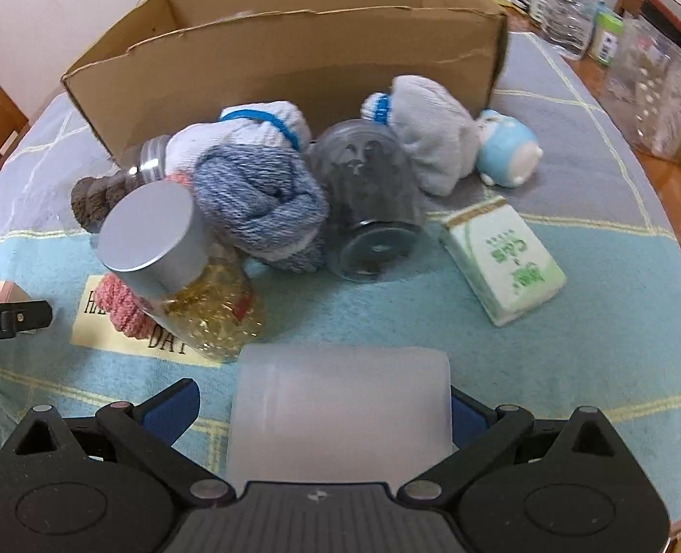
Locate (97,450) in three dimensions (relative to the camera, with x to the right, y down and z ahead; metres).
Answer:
(-0.062, 0.044, 0.069)

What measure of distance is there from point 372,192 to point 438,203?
6.8 cm

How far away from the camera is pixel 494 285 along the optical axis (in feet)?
0.542

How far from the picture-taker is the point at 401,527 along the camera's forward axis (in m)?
0.045

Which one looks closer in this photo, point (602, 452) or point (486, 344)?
point (602, 452)

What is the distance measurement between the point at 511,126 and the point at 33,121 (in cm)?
62.6

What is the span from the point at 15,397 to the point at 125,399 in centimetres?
11.0

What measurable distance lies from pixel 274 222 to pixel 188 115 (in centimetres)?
14.0

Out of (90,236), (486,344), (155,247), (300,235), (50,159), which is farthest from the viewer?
(50,159)

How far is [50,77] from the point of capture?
3.392ft

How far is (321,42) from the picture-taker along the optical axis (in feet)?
0.565

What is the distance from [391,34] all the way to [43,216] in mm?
320

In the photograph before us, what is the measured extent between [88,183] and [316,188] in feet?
0.593

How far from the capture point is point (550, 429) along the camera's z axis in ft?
0.250

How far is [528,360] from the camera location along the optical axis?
6.50 inches

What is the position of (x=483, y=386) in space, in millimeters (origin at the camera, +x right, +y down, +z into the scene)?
(70, 53, 161)

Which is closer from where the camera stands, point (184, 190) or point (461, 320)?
point (184, 190)

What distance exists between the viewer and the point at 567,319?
0.570ft

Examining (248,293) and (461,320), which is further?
(461,320)

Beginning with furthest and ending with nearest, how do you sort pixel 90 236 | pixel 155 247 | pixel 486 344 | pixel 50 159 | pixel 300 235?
pixel 50 159
pixel 90 236
pixel 486 344
pixel 300 235
pixel 155 247

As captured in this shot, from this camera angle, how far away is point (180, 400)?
105mm

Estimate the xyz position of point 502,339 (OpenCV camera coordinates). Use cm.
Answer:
(8.4, 3.1, 17.2)

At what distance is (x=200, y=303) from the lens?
0.424 feet
